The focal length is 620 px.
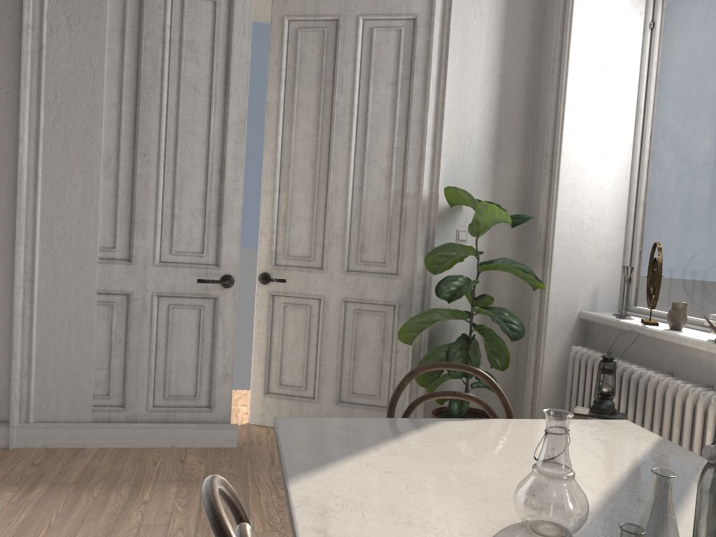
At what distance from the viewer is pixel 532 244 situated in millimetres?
3880

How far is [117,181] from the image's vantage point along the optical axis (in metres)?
3.53

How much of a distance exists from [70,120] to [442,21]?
88.2 inches

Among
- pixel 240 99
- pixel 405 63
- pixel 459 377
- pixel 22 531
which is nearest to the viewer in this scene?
pixel 22 531

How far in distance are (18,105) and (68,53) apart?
0.39 m

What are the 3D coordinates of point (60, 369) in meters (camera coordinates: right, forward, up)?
(-1.68, 3.51, -0.54)

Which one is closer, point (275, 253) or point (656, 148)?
point (656, 148)

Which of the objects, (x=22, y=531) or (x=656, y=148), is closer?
(x=22, y=531)

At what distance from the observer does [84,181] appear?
346cm

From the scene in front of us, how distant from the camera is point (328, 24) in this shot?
3.93 m

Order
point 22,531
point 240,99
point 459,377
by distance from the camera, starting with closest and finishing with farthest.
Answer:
1. point 22,531
2. point 459,377
3. point 240,99

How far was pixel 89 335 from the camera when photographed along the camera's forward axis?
3.52 meters

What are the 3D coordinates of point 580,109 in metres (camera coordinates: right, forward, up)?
(1.29, 3.60, 0.95)

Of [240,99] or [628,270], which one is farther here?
[240,99]

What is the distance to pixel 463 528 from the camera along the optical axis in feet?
3.70

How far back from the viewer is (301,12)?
3.95m

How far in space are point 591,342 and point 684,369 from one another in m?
0.77

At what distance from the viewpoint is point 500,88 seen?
388cm

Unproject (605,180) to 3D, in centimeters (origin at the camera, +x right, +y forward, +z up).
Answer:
(146, 366, 55)

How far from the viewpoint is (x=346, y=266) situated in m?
3.97

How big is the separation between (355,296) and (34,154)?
201cm

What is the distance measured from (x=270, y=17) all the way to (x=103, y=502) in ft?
9.90

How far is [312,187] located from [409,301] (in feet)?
3.15
